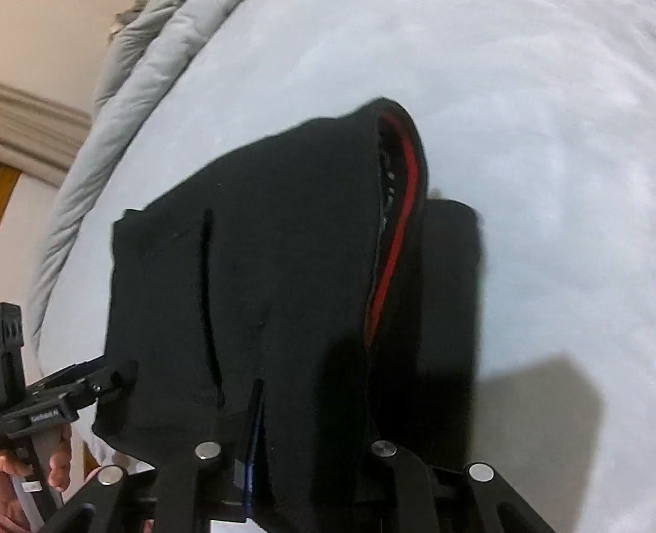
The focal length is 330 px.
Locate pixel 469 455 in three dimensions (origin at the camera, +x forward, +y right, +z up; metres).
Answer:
(0.101, 0.058, -0.071)

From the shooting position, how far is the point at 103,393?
19.3cm

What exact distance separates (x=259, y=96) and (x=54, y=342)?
724 millimetres

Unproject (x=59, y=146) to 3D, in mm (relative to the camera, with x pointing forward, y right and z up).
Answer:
(1029, -1188, 607)

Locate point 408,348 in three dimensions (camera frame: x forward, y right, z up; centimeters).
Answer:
(12.1, 3.2, -3.1)

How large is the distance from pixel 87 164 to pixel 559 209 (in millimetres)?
892

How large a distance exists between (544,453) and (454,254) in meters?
0.088

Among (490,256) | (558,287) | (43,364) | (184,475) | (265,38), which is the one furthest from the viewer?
(43,364)

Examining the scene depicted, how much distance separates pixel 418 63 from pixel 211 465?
0.837 feet

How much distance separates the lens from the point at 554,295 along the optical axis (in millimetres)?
105

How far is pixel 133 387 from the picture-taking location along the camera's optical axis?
21.1cm

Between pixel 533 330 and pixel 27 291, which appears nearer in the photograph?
pixel 533 330

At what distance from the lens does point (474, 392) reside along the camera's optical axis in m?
0.111

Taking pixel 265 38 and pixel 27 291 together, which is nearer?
pixel 265 38

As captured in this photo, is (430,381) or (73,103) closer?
(430,381)

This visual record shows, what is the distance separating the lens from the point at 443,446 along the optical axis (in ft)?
0.338

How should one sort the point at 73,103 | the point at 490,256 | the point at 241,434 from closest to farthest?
1. the point at 241,434
2. the point at 490,256
3. the point at 73,103

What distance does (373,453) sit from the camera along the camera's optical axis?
71 millimetres

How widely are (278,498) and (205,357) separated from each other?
11.8cm

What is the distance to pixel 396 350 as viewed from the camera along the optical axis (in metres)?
0.123

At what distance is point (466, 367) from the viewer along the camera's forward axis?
0.113m

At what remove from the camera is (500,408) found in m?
0.103

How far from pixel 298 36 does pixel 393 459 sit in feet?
1.451
